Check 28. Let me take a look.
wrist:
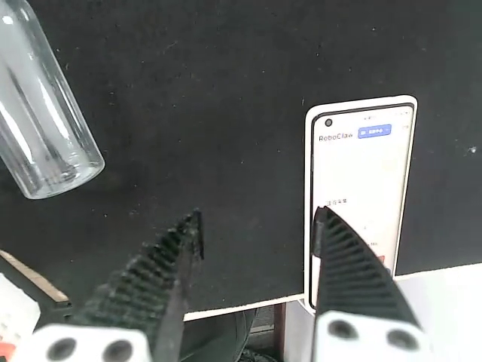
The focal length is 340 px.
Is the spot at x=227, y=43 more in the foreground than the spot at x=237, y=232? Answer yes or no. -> yes
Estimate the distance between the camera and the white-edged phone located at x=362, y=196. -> approximately 23.8cm
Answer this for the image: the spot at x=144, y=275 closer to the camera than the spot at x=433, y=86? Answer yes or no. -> yes
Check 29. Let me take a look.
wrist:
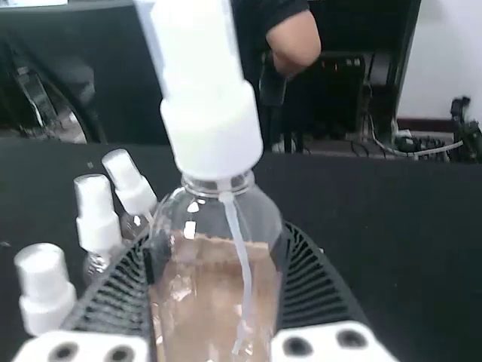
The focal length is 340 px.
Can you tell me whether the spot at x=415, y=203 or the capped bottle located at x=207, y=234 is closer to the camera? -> the capped bottle located at x=207, y=234
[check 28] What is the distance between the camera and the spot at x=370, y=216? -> approximately 24.6cm
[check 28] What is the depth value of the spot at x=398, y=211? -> approximately 24.8cm
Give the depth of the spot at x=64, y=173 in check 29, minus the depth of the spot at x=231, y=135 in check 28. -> 22.9cm
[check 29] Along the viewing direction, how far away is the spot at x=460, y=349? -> approximately 23.5cm
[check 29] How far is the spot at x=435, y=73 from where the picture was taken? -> approximately 139.1cm
